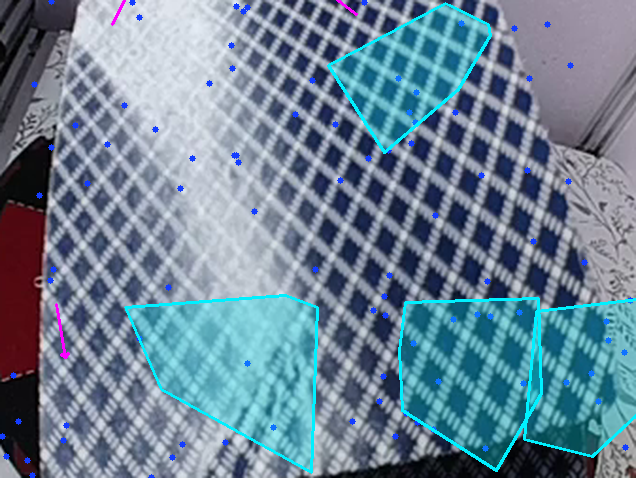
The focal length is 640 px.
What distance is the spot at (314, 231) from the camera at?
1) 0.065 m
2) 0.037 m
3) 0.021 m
1
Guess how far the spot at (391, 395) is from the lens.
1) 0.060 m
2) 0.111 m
1
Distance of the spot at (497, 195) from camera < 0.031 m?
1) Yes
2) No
2
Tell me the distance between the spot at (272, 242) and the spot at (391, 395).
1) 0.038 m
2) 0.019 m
2
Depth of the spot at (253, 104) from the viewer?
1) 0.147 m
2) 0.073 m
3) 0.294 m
2
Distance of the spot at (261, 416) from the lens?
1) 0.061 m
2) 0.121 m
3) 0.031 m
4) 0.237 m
1
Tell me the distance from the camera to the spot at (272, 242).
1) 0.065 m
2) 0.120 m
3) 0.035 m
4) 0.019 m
1
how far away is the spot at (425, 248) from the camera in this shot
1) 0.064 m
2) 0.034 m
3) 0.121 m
1
